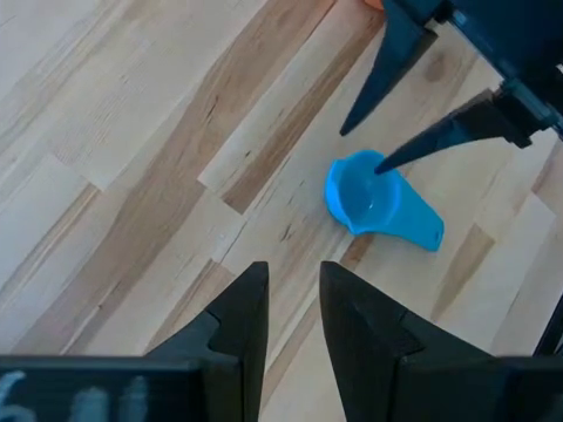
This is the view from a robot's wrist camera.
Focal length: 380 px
- Which one is less deep in the scene, the spot at pixel (489, 108) or the spot at pixel (332, 134)?
(1) the spot at pixel (489, 108) (2) the spot at pixel (332, 134)
- 1
- Can you see whether the spot at pixel (515, 397) or the spot at pixel (418, 126) is farther from the camera?
(1) the spot at pixel (515, 397) (2) the spot at pixel (418, 126)
- 2
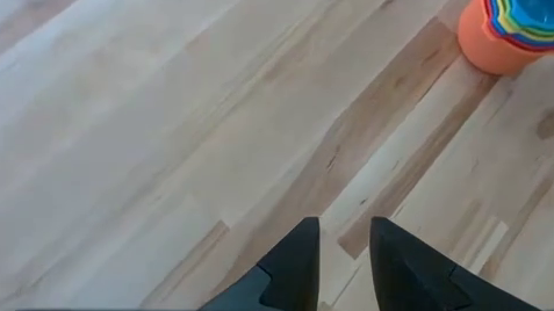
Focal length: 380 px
- Which one is less deep in the scene, the spot at pixel (88, 277) or the spot at pixel (430, 255)?
(1) the spot at pixel (430, 255) (2) the spot at pixel (88, 277)
- 1
- Can you see whether the spot at pixel (423, 301) or the spot at pixel (479, 173) is farther from the camera?
(1) the spot at pixel (423, 301) (2) the spot at pixel (479, 173)
- 2
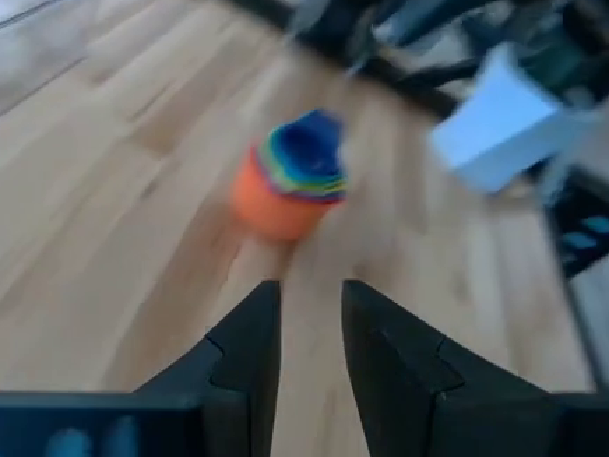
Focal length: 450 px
- Which one is less deep in the scene, the spot at pixel (49, 99) or the spot at pixel (482, 2)?
(1) the spot at pixel (482, 2) (2) the spot at pixel (49, 99)
- 1
- Can you see whether the spot at pixel (425, 392) or the spot at pixel (278, 270) is farther from the camera?
(1) the spot at pixel (425, 392) (2) the spot at pixel (278, 270)
- 2
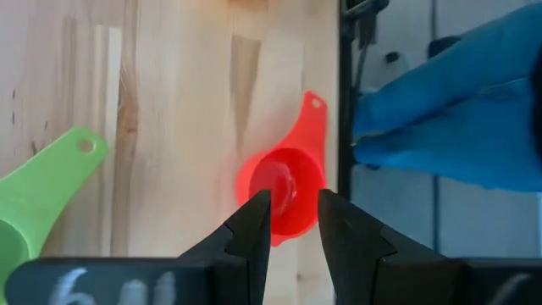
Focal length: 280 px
- Which one is less deep in the scene, the spot at pixel (458, 240) or the spot at pixel (292, 18)?
(1) the spot at pixel (292, 18) (2) the spot at pixel (458, 240)
- 1
- Can you see whether the spot at pixel (229, 97) or the spot at pixel (464, 207) is farther from the camera?
(1) the spot at pixel (229, 97) (2) the spot at pixel (464, 207)
- 2
